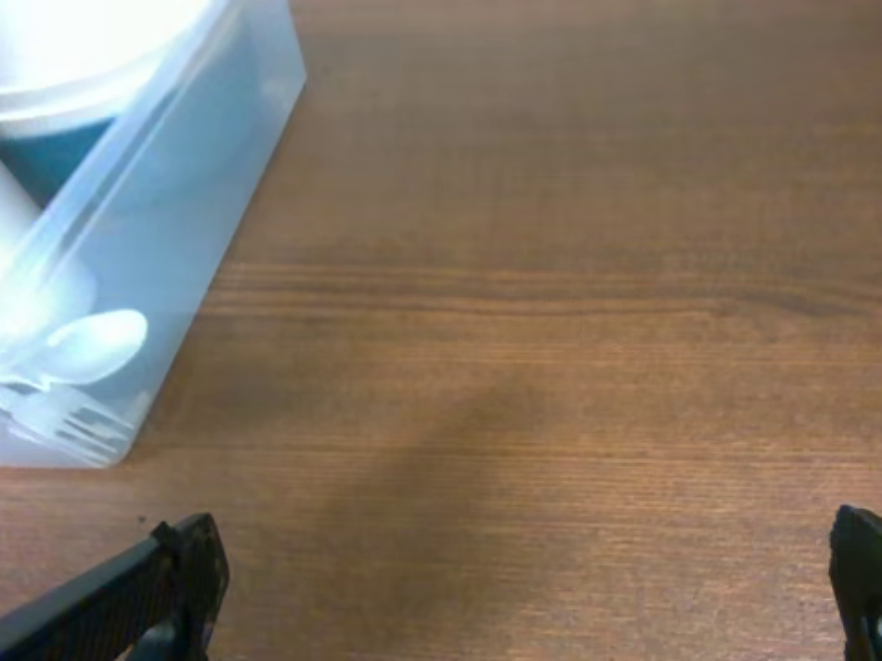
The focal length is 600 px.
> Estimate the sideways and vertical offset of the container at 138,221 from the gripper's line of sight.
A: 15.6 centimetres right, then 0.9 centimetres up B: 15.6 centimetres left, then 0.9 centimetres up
B
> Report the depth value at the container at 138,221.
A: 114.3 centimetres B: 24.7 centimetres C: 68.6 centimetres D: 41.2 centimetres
B
